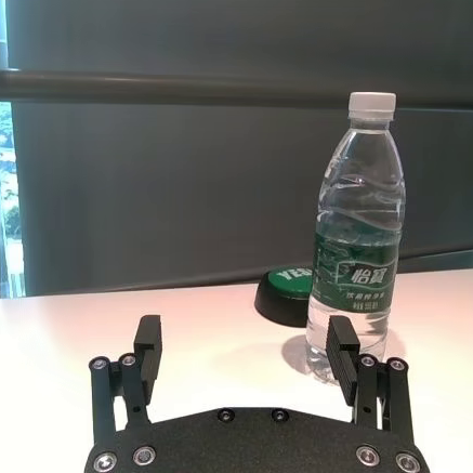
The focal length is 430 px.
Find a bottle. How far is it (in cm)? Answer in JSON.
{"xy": [362, 199], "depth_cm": 29.1}
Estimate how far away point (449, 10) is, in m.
1.105
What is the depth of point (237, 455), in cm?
9.5
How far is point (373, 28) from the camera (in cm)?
104.1
